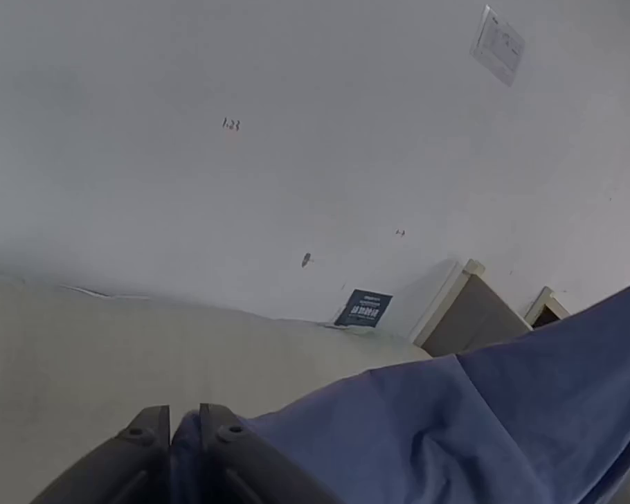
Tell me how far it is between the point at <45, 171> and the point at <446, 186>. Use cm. ~111 centimeters
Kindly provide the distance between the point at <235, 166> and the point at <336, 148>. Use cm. ~26 centimeters
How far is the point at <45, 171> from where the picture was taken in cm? ~70 centimeters
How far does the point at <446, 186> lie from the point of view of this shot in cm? ~120 centimeters
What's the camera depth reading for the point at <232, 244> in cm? ~99 centimeters
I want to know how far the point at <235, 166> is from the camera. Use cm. ~89 centimeters
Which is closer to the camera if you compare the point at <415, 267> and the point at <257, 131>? The point at <257, 131>
